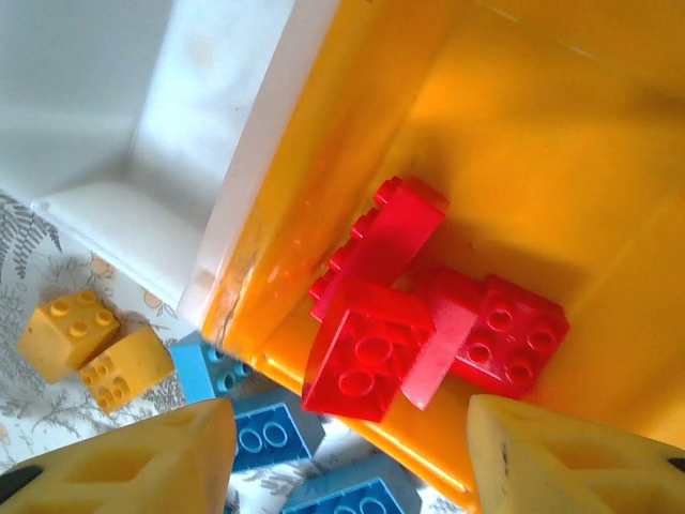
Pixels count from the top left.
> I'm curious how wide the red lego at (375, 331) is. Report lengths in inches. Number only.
1.3
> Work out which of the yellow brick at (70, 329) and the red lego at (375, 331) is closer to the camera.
red lego
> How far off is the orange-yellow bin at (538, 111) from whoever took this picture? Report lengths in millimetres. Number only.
153
